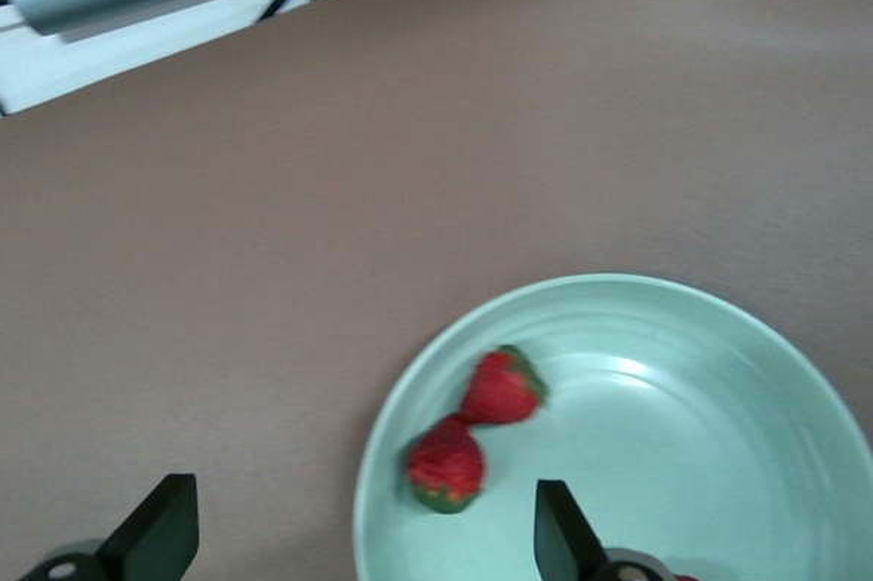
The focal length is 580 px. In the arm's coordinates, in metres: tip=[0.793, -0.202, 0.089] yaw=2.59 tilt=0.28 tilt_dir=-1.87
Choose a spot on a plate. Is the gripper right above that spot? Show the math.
Plate: at (710, 454)
Where the gripper would land: (392, 478)
Offset right in the image ~ 0.132 m
Offset up in the image ~ 0.006 m
Image right, in the arm's axes = (cos(yaw), sin(yaw)) = (cos(2.59), sin(2.59)) = (-0.852, 0.524)
Image up, in the arm's axes = (-sin(yaw), cos(yaw)) = (-0.524, -0.852)
Move = offset right * image right + offset up * image up = 0.132 * (-0.852, 0.524) + 0.006 * (-0.524, -0.852) = (-0.116, 0.064) m
New position = tip + move = (0.793, -0.202) + (-0.116, 0.064) = (0.677, -0.138) m
Length of the move = sqrt((-0.116)**2 + 0.064**2) = 0.132 m
Lined up (within 0.02 m)? 0.132 >= 0.02, so no
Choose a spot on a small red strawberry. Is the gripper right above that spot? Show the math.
Small red strawberry: at (446, 458)
Where the gripper would land: (392, 478)
Offset right in the image ~ 0.023 m
Offset up in the image ~ 0.009 m
Image right, in the arm's axes = (cos(yaw), sin(yaw)) = (cos(2.59), sin(2.59)) = (-0.852, 0.524)
Image up, in the arm's axes = (-sin(yaw), cos(yaw)) = (-0.524, -0.852)
Move = offset right * image right + offset up * image up = 0.023 * (-0.852, 0.524) + 0.009 * (-0.524, -0.852) = (-0.024, 0.004) m
New position = tip + move = (0.793, -0.202) + (-0.024, 0.004) = (0.769, -0.198) m
Length of the move = sqrt((-0.024)**2 + 0.004**2) = 0.024 m
Lined up (within 0.02 m)? 0.024 >= 0.02, so no
